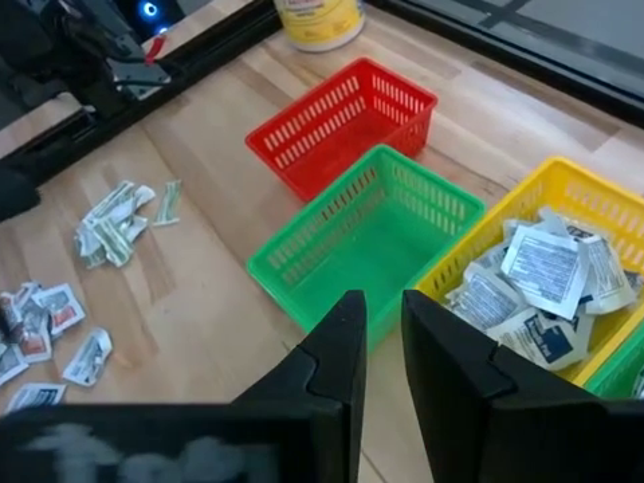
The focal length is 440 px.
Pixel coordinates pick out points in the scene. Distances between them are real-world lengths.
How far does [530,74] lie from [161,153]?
430 millimetres

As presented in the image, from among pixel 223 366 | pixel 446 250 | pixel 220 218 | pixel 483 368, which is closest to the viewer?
pixel 483 368

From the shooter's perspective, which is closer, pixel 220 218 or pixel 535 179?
pixel 535 179

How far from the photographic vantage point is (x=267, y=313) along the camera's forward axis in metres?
0.377

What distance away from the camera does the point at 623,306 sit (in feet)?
0.909

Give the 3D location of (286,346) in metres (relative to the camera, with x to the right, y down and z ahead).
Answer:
(-0.028, 0.085, 0.355)

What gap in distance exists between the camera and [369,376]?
322mm

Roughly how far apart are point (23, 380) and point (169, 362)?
0.147 m

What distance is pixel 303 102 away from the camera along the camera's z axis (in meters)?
0.435

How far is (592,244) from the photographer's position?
0.285 m

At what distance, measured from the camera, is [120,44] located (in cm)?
55.3

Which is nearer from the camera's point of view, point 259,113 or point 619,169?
point 619,169

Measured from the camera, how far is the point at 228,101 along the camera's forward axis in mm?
563

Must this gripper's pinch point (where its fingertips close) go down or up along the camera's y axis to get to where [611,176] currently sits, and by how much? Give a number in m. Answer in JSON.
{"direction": "up", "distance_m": 0.073}

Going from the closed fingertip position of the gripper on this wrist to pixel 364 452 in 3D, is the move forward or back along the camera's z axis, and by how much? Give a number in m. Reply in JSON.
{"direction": "forward", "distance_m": 0.187}

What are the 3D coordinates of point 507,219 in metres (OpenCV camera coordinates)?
(0.136, -0.016, 0.310)

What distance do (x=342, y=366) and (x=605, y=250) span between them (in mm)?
291

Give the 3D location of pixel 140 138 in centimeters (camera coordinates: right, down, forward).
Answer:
(-23.0, -13.1, 57.0)

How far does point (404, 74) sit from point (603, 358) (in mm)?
379

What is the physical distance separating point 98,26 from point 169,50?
5.27 inches

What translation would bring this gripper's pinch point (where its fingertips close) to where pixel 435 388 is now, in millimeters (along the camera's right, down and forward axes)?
(4, 11, -24)

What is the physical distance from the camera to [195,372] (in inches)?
14.41

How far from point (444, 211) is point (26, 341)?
1.317ft

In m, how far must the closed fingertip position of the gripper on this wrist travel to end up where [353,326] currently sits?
0.026

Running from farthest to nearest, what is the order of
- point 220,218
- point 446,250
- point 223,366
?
1. point 220,218
2. point 223,366
3. point 446,250

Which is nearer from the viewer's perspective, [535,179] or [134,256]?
[535,179]

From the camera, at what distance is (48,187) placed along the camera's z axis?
22.32 inches
